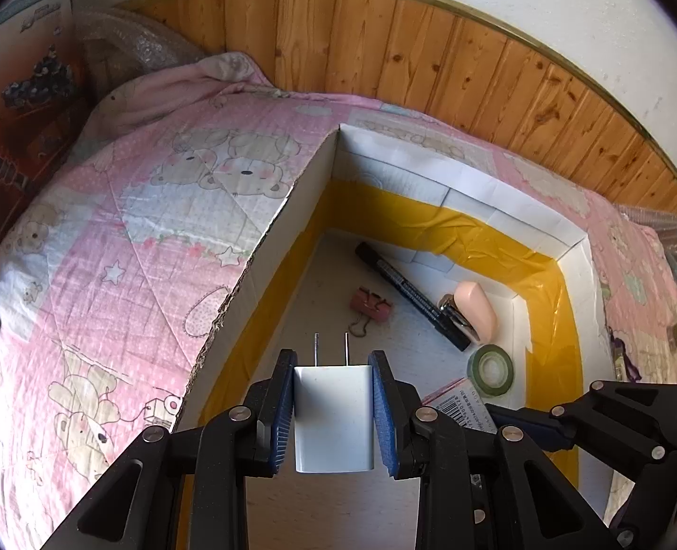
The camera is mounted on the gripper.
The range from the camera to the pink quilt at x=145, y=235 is 0.26 m.
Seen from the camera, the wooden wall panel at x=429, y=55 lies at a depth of 0.36 m.
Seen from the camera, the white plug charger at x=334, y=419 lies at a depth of 0.10 m.
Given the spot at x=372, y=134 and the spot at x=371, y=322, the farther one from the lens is the spot at x=371, y=322.
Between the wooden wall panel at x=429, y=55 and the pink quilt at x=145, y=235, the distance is 0.49 m.
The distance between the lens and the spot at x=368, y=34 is 0.34 m.
